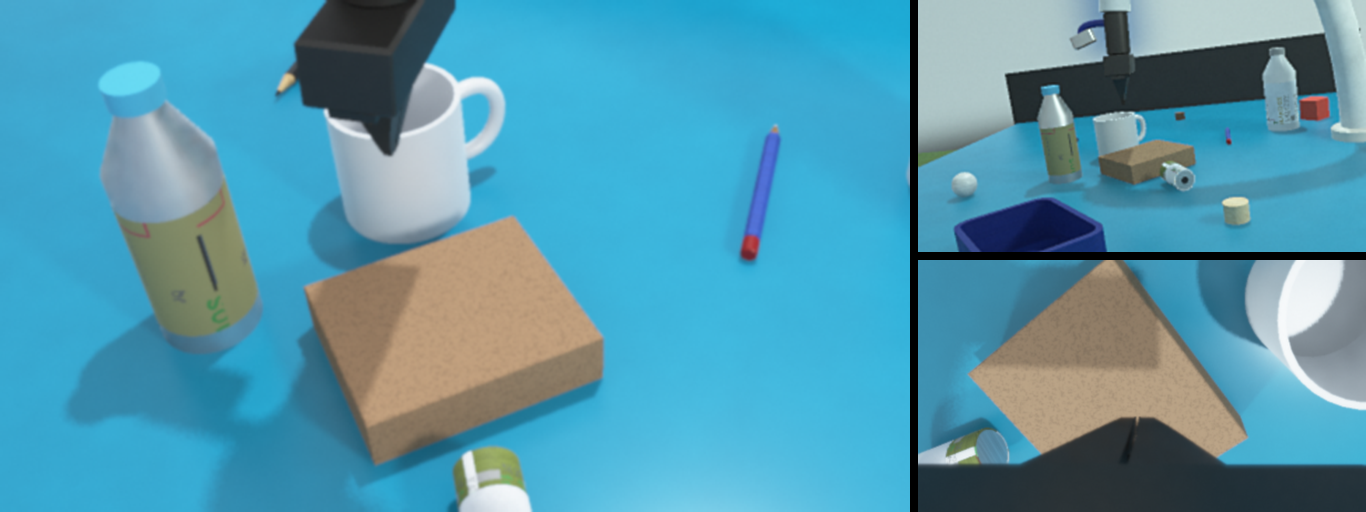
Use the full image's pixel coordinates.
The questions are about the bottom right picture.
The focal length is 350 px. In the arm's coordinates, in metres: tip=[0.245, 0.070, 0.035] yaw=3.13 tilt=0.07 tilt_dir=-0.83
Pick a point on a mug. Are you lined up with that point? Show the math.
Mug: pixel (1360, 304)
Where the gripper would land: (1156, 359)
Error right in the image: about 0.122 m
Error up in the image: about 0.028 m
Image right, in the arm's axes = (cos(yaw), sin(yaw)) = (cos(3.13), sin(3.13)) = (-1.000, 0.012)
Image up, in the arm's axes = (-sin(yaw), cos(yaw)) = (-0.012, -1.000)
Move = error right * image right + error up * image up = 0.122 * (-1.000, 0.012) + 0.028 * (-0.012, -1.000) = (-0.122, -0.027) m
Goal = tip + move = (0.245, 0.070) + (-0.122, -0.027) = (0.123, 0.043) m
Distance to move = sqrt((-0.122)^2 + (-0.027)^2) = 0.125 m
Lined up (within 0.02 m)? 0.125 >= 0.02, so no
